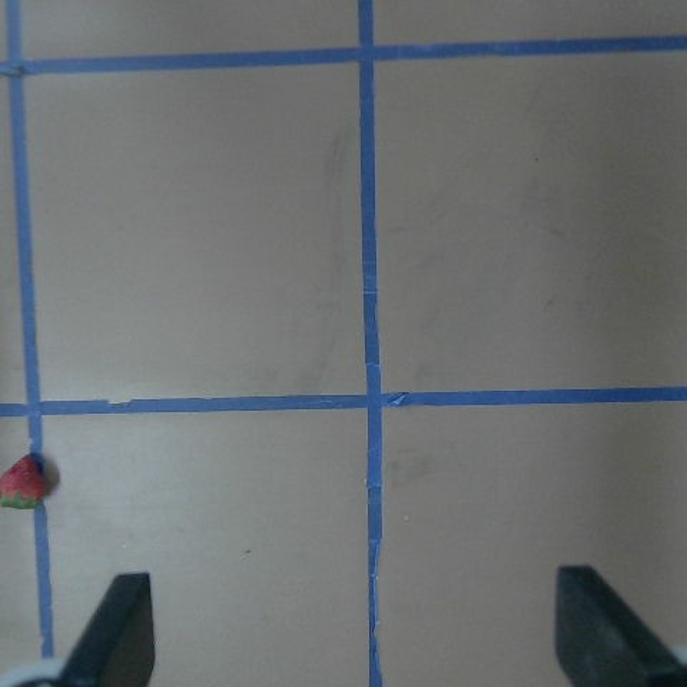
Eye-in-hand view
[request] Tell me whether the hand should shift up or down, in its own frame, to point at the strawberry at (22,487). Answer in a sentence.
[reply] For pointing at the strawberry at (22,487), the required vertical shift in gripper coordinates is down.
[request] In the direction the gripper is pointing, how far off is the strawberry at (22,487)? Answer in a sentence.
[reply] In the pointing direction, the distance still to close between the jaws and the strawberry at (22,487) is 11.2 inches.
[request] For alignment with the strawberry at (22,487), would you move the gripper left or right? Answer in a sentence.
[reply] For alignment with the strawberry at (22,487), the direction of travel is left.
